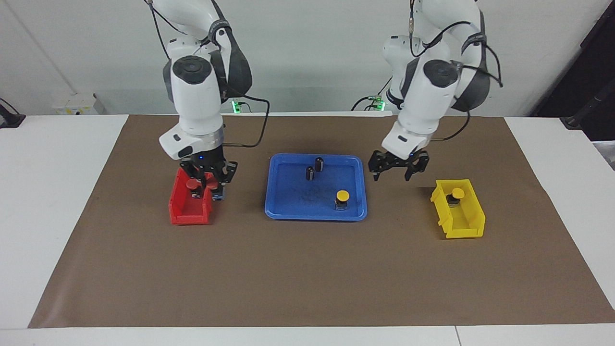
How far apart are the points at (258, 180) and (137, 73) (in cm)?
125.8
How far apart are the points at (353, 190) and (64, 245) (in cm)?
92.5
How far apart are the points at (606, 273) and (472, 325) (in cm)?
48.2
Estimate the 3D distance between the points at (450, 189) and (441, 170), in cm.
12.6
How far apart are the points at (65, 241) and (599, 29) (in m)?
2.655
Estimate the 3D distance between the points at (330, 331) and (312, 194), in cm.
42.1
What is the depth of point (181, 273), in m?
0.858
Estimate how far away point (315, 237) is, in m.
0.929
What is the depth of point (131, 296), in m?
0.820
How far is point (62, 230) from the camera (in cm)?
92.5
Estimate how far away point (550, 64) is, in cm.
182.2
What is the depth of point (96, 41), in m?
1.592
